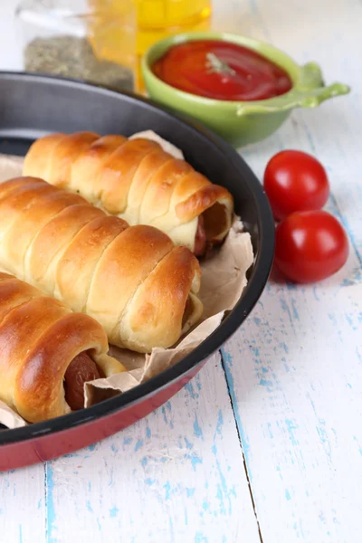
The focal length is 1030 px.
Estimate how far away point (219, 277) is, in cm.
52.0
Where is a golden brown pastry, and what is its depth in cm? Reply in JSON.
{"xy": [136, 185], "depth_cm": 53.2}
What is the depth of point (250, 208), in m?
0.52
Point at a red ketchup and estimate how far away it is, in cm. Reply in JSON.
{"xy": [221, 71], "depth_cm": 61.4}
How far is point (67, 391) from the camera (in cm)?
45.2
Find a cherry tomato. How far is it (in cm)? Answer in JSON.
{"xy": [310, 246], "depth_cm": 52.7}
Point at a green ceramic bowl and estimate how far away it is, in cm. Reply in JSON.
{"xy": [240, 113], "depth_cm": 57.2}
